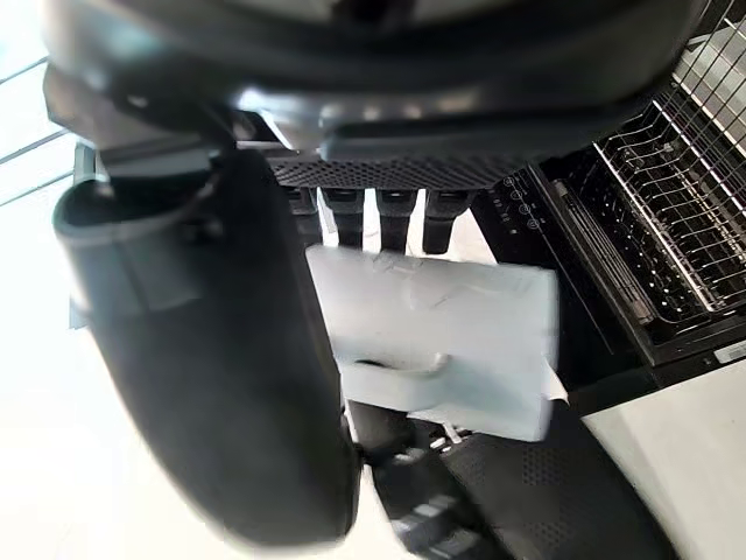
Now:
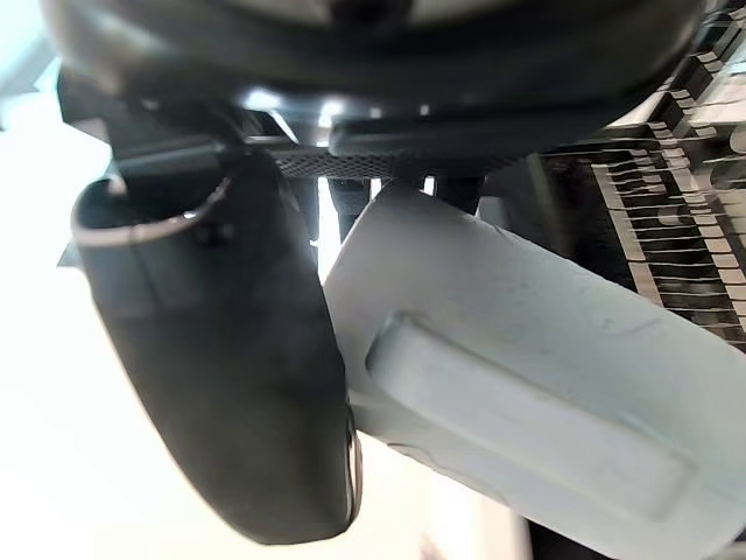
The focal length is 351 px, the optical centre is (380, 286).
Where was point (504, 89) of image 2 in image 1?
on the gripper
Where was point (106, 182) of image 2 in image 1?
on the gripper
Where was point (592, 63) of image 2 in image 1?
on the gripper
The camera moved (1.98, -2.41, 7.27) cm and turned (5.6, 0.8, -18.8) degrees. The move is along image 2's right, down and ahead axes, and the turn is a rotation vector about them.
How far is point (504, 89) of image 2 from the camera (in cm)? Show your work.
In image 1: it moves with the camera, so can't triangulate
Depth ≈ 4.5 cm
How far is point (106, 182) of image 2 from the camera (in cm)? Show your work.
In image 1: it moves with the camera, so can't triangulate
Depth ≈ 4.5 cm
